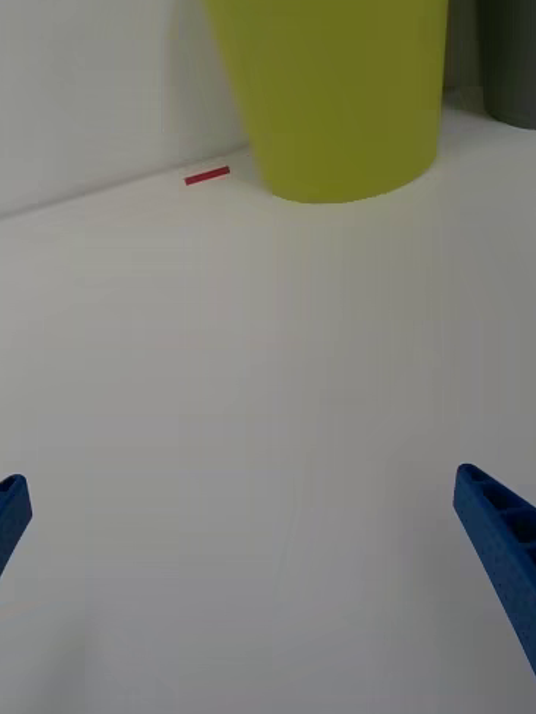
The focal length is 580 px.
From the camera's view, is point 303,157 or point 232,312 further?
point 303,157

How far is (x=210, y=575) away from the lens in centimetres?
24.4

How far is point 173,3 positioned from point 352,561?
1.586 ft

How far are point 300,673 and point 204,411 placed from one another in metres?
0.143

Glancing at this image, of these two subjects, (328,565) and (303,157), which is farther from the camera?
(303,157)

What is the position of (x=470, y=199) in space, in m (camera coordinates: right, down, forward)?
(0.150, -0.117, 0.423)

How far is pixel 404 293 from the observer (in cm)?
35.7

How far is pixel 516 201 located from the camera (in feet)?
1.338

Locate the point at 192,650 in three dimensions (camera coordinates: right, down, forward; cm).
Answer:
(-2.9, 11.1, 22.3)

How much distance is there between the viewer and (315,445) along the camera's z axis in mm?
284

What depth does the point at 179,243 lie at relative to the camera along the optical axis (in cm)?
46.9

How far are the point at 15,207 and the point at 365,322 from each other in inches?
17.10

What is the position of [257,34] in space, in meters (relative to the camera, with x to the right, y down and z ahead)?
(-0.007, -0.223, 0.382)

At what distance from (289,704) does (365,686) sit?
0.027m

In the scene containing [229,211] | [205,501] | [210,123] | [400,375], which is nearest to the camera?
[205,501]

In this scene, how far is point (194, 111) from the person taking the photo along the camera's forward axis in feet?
1.826

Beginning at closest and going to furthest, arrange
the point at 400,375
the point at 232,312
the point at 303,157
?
the point at 400,375 → the point at 232,312 → the point at 303,157

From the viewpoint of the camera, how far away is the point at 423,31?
39.0 cm

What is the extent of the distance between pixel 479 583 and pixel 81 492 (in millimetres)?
189

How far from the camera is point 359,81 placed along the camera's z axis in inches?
15.54

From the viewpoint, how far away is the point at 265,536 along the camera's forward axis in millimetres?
253

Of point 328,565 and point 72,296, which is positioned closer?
point 328,565

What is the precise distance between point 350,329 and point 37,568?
207 millimetres
